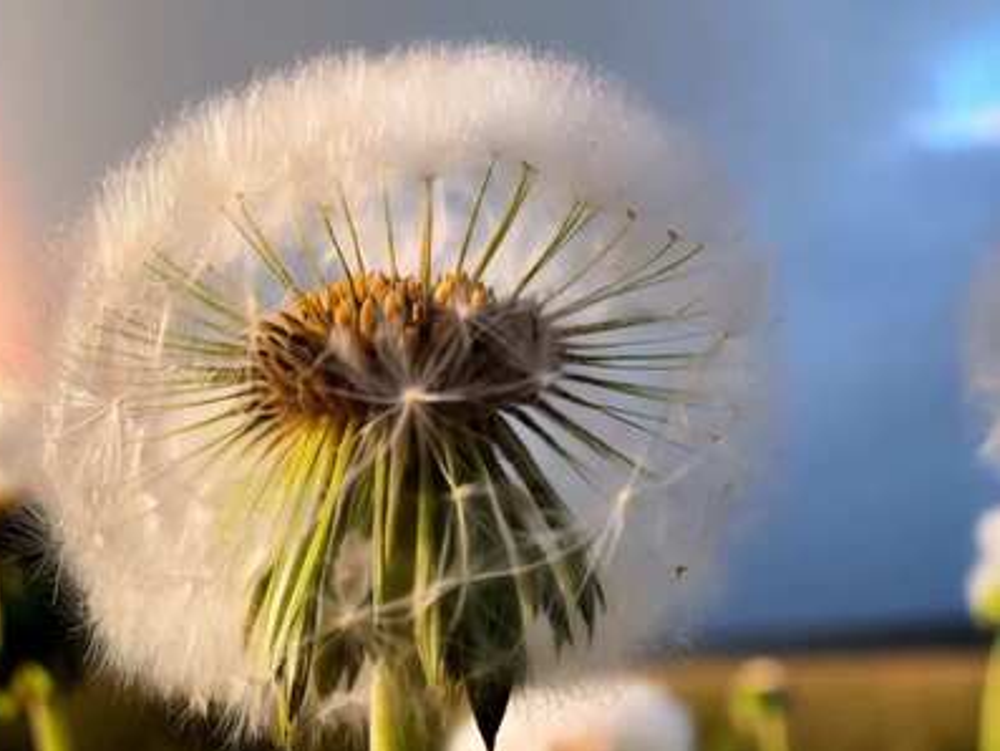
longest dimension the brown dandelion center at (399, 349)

1.8 cm

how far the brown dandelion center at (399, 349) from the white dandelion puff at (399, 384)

0.2 cm

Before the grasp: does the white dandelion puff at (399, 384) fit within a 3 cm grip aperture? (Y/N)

N

